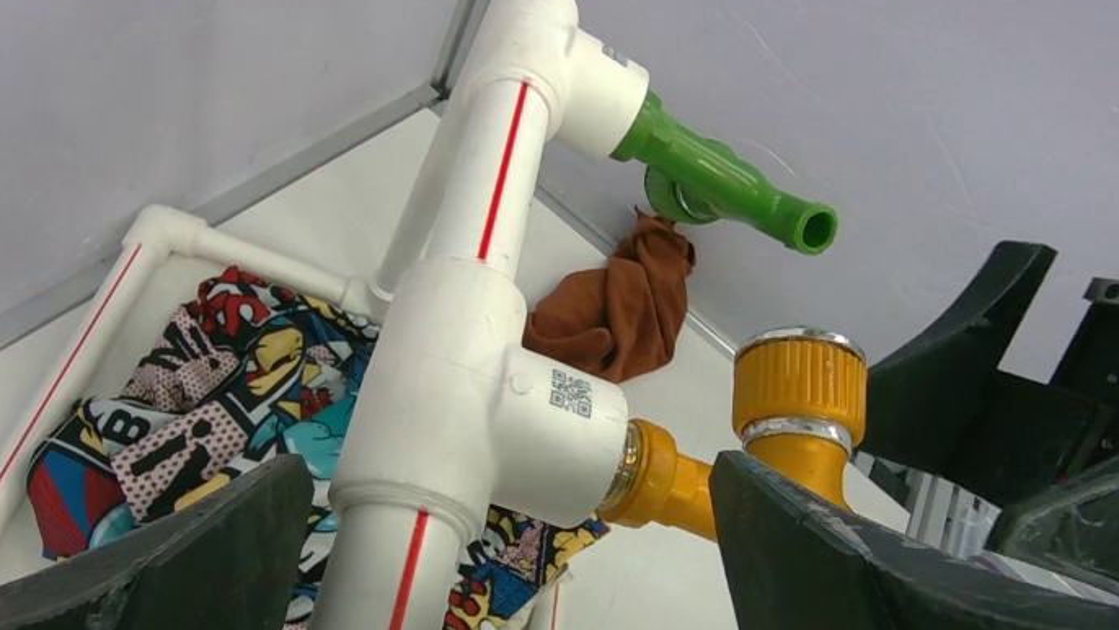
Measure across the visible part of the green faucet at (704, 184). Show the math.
Real size ≈ 8.4 cm
Edges: (627, 135), (811, 253)
Size in the image = √((811 − 627)² + (253 − 135)²) = 219 px
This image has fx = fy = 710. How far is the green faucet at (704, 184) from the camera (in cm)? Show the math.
Distance from the camera = focal length × real size / size in the image = 710 × 8.4 / 219 = 27.2 cm
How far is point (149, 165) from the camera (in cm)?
54.7
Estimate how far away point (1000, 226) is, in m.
0.635
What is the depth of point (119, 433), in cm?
44.4
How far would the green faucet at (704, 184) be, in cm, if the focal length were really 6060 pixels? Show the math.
Distance from the camera = focal length × real size / size in the image = 6060 × 8.4 / 219 = 232.4 cm
